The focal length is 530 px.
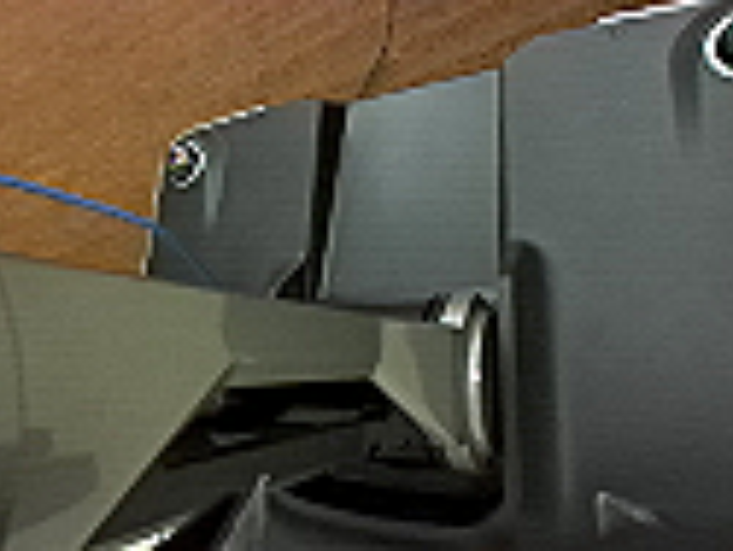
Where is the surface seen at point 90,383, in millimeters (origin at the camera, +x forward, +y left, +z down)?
(129, 67, 27)

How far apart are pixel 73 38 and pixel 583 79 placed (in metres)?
1.153

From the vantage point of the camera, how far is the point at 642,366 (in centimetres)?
37.1

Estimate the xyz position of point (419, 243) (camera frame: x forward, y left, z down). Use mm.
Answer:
(500, -49, -30)

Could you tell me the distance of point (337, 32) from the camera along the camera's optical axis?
866 millimetres

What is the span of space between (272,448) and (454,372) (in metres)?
0.140

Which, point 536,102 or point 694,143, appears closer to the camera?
point 694,143

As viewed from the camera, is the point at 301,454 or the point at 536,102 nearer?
the point at 301,454

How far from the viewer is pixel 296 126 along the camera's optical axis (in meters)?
0.564

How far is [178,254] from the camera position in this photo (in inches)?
23.04

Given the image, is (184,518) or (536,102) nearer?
(184,518)

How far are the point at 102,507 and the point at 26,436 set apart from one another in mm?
28

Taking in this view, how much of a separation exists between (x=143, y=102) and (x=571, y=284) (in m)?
0.949

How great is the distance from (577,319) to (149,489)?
32.0cm

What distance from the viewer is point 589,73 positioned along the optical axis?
0.434 m

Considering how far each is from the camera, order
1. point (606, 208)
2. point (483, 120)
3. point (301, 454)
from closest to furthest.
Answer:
point (301, 454), point (606, 208), point (483, 120)

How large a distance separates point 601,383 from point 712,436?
72 millimetres

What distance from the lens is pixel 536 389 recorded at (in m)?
0.379

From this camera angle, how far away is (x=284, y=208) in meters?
0.543

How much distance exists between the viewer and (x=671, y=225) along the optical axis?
0.386 metres

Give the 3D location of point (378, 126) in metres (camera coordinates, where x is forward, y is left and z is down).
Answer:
(0.568, -0.012, -0.160)

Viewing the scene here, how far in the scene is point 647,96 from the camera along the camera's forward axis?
1.350ft

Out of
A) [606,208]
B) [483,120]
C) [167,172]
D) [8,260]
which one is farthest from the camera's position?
[167,172]
